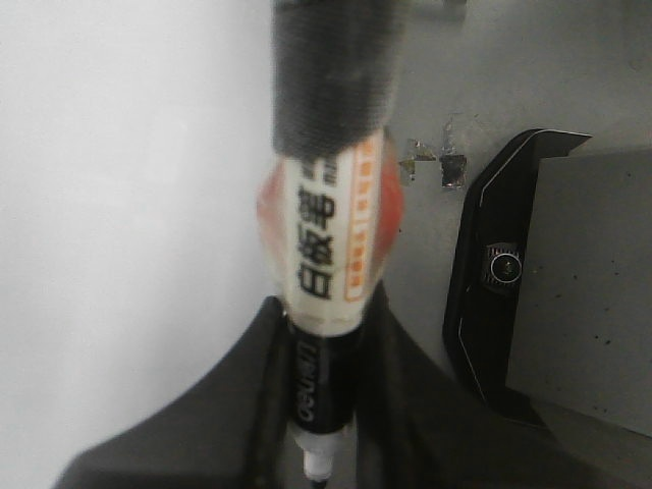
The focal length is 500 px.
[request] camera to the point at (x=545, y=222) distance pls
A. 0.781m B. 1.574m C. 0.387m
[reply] A
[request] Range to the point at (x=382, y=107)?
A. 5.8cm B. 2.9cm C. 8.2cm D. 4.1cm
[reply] C
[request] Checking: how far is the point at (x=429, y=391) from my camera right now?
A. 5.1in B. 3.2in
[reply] B
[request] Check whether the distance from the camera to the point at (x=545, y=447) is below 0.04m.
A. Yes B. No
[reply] B
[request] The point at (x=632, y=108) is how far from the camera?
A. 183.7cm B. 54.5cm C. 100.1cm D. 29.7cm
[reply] C
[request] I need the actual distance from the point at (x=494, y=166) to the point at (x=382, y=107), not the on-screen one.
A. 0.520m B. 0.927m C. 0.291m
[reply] B
